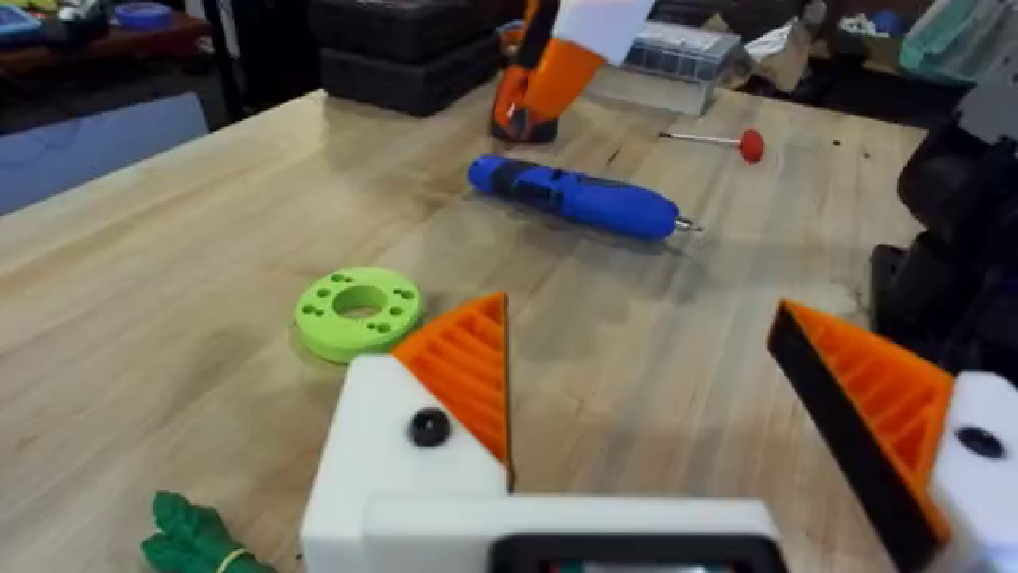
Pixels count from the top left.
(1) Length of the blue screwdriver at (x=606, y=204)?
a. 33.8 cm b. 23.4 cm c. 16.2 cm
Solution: b.
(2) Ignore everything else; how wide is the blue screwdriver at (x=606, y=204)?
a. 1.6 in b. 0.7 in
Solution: a.
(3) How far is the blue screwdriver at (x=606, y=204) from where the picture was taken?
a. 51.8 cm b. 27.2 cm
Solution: a.
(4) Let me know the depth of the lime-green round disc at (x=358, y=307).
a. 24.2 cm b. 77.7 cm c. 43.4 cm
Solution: c.
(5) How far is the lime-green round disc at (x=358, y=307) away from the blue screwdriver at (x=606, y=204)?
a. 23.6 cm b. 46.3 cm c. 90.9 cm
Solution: a.
